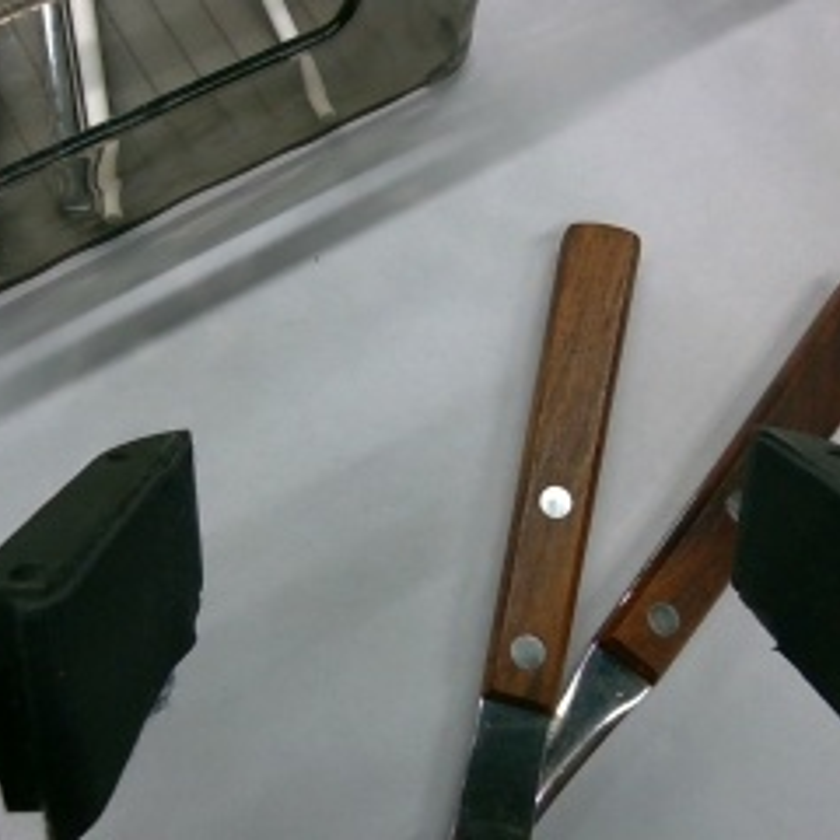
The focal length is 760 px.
Along its longest axis, the handle at 582,337 measures 9.5 cm.
The handle at 582,337 has a depth from the camera of 15.2 cm.
A gripper closing on the handle at 582,337 needs an opening of about 1.5 cm.
